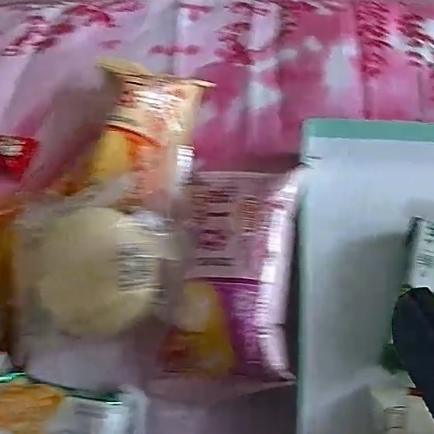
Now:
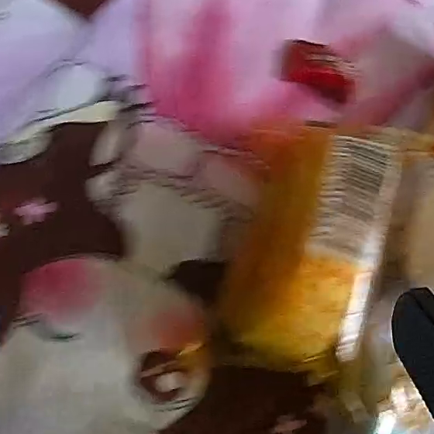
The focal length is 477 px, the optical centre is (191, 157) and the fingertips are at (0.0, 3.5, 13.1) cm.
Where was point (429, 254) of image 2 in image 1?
[21, 292]
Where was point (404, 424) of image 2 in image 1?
out of view
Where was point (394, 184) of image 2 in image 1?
out of view
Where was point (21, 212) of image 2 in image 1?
out of view
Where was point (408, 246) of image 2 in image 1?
[11, 288]
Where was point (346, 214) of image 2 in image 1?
out of view
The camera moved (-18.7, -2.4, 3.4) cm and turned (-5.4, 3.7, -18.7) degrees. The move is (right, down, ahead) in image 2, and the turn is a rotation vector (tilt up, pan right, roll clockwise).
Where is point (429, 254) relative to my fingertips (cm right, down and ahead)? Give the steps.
In image 1: (21, 292)
Lens distortion: too large to triangulate
Depth by eye ≈ 15.7 cm
Right of the camera ≈ 8.8 cm
Down from the camera ≈ 3.6 cm
Offset = (right, down, depth) − fingertips = (8.8, 3.6, 15.7) − (0.0, 3.5, 13.1) = (8.8, 0.1, 2.6) cm
Between the fingers? no
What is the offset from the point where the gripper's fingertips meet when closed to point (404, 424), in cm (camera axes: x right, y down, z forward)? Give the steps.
In image 1: out of view, so can't triangulate
Depth by eye ≈ 12.9 cm
Right of the camera ≈ 7.1 cm
Down from the camera ≈ 8.9 cm
Offset = (right, down, depth) − fingertips = (7.1, 8.9, 12.9) − (0.0, 3.5, 13.1) = (7.1, 5.4, -0.2) cm
Between the fingers? no
